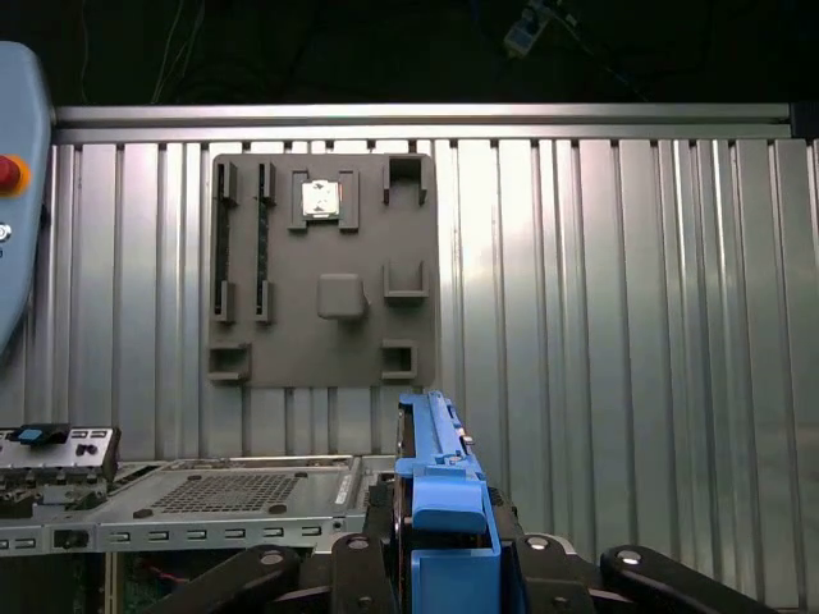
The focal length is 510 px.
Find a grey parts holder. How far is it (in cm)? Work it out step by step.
Position in the image: (325, 242)
Edges: (322, 387), (324, 155)
Apparent span = √((324 - 322)² + (387 - 155)²) = 232 px
Real span ≈ 21.6 cm
Depth = focal length × real span / apparent span = 510 × 21.6 / 232 = 47.5 cm
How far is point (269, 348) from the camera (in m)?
0.46
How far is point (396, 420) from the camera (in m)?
0.47
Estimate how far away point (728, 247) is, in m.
0.49
